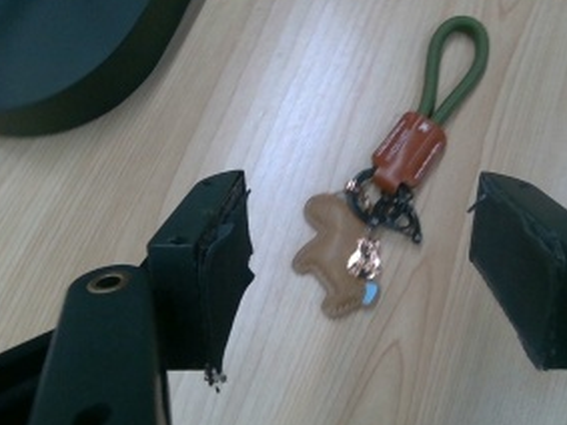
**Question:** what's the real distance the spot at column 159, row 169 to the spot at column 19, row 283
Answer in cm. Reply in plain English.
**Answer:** The vector from the spot at column 159, row 169 to the spot at column 19, row 283 has a length of 8.5 cm.

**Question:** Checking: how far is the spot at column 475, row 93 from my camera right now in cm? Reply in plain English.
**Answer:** The range from the camera to the spot at column 475, row 93 is 21.3 cm.

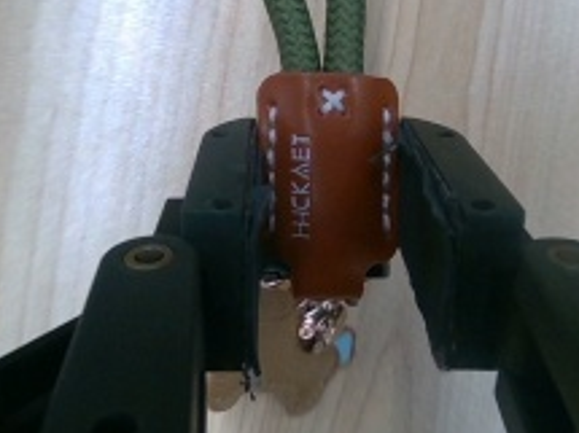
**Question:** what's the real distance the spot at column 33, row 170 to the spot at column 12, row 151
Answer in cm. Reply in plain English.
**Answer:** The vector from the spot at column 33, row 170 to the spot at column 12, row 151 has a length of 0.8 cm.

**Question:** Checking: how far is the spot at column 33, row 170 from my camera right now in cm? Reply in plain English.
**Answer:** The range from the camera to the spot at column 33, row 170 is 15.4 cm.

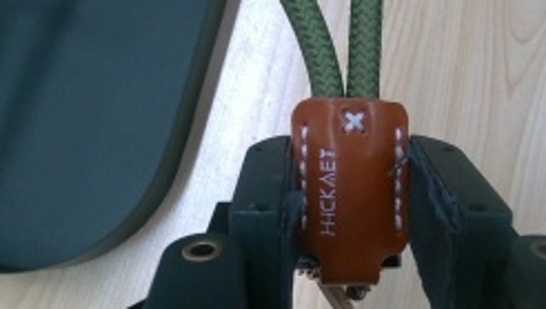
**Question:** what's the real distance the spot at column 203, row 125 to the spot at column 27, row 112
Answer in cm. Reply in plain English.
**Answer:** The vector from the spot at column 203, row 125 to the spot at column 27, row 112 has a length of 9.6 cm.

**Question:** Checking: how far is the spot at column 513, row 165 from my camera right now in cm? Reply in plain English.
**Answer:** The range from the camera to the spot at column 513, row 165 is 24.9 cm.

